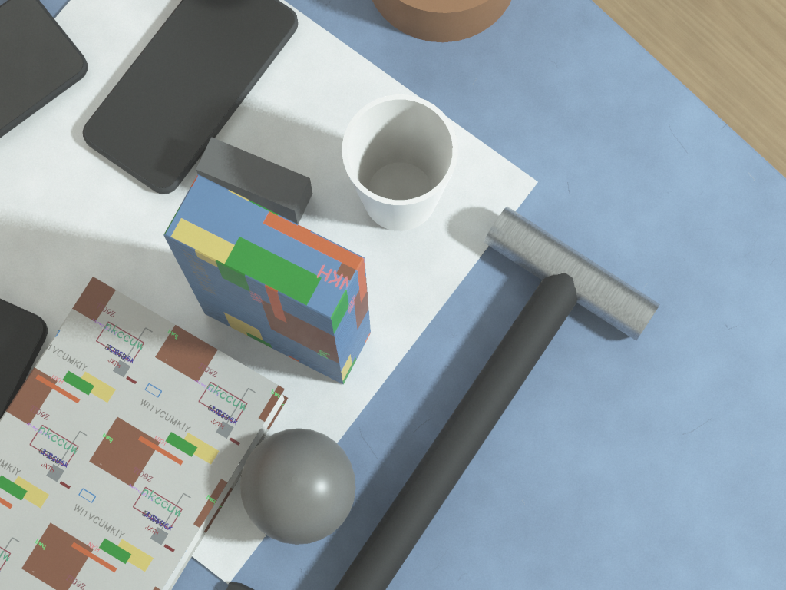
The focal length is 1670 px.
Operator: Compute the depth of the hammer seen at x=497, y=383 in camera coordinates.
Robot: 98.6cm
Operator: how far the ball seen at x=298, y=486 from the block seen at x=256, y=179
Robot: 19.5cm
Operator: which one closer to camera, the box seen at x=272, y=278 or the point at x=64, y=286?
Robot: the box seen at x=272, y=278
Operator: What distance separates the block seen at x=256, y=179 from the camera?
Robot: 100.9cm
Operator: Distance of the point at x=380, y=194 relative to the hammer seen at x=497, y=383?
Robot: 14.3cm
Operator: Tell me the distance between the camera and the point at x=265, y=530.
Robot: 95.0cm
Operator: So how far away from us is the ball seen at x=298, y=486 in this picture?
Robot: 93.2cm
